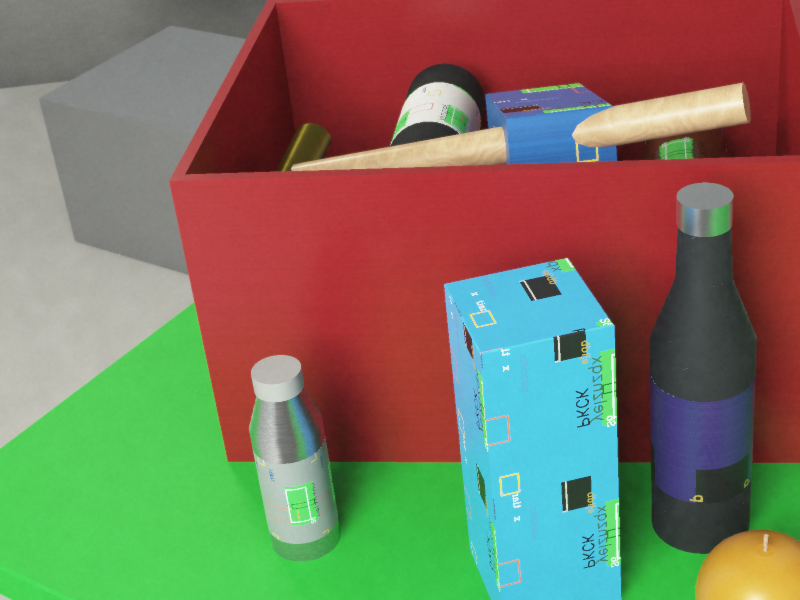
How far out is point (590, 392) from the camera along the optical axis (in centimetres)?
76.6

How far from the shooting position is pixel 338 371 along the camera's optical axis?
948 mm

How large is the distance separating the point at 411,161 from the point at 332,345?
13.2 centimetres

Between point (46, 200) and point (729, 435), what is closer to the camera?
point (729, 435)

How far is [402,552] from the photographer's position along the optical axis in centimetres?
90.7

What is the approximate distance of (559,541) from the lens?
81.5cm

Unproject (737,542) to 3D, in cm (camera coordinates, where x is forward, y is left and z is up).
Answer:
(79.1, -18.4, -13.2)

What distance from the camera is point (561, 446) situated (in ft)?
2.559

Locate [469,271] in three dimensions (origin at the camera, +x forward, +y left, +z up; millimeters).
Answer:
(893, -43, 18)

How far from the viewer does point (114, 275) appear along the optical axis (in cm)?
267.3

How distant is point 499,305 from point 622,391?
18.8cm

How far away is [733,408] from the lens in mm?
823

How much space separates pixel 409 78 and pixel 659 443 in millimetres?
417

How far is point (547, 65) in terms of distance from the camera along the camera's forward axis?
112.6cm

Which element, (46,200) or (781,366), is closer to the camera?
(781,366)

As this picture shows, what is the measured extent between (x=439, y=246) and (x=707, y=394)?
0.186 m

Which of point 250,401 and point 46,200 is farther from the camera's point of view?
point 46,200
